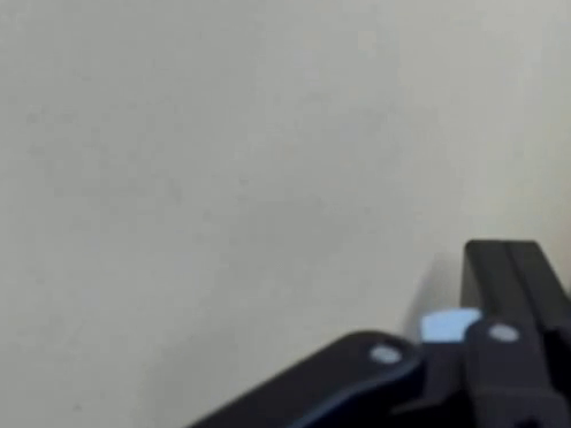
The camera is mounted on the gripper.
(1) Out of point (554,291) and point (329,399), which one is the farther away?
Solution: Point (554,291) is further away.
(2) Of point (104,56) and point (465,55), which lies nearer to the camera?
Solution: point (104,56)
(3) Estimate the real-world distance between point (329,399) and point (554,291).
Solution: I get 5.3 centimetres.
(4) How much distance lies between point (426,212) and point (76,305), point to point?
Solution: Approximately 7.7 centimetres.
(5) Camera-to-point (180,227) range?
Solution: About 15.0 centimetres.
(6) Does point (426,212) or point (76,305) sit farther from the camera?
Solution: Point (426,212) is more distant.
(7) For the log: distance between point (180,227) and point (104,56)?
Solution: Estimated: 3.2 centimetres.
